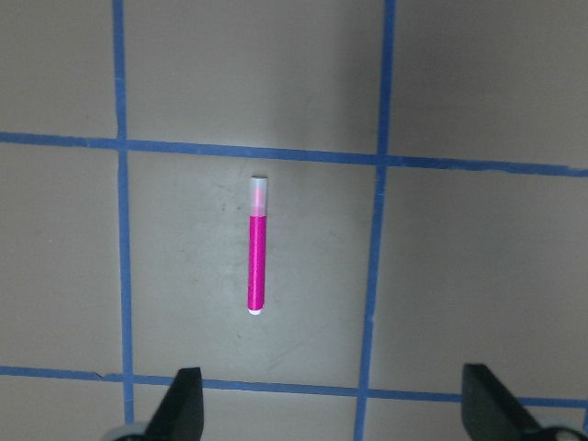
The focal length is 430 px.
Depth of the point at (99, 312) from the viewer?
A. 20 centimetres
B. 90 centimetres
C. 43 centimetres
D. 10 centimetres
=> C
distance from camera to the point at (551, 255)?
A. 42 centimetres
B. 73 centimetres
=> A
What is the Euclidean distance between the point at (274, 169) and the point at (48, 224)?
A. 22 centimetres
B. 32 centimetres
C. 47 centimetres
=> A
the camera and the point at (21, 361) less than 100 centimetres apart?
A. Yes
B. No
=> A
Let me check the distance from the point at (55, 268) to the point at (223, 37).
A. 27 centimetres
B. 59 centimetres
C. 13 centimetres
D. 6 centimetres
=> A
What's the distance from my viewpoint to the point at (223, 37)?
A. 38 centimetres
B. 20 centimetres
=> A
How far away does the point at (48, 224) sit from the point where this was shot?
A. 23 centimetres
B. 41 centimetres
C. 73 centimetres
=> B
